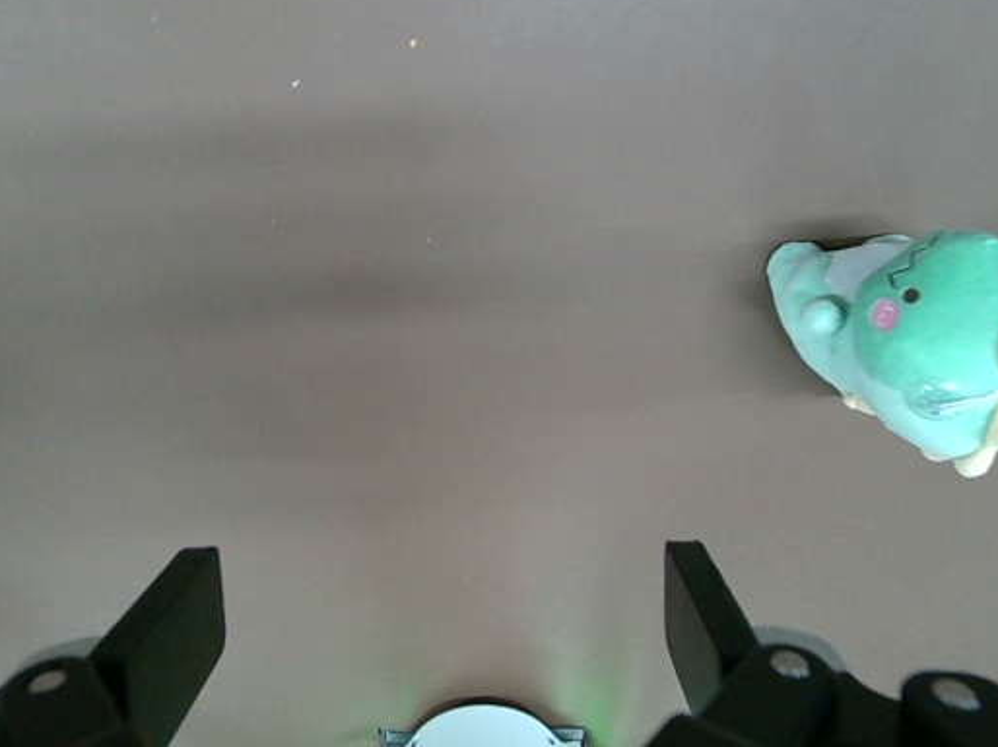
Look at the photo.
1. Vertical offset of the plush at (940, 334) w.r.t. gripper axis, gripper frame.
up 0.4 in
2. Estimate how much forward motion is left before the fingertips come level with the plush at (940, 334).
~8.4 in
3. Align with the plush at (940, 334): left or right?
right
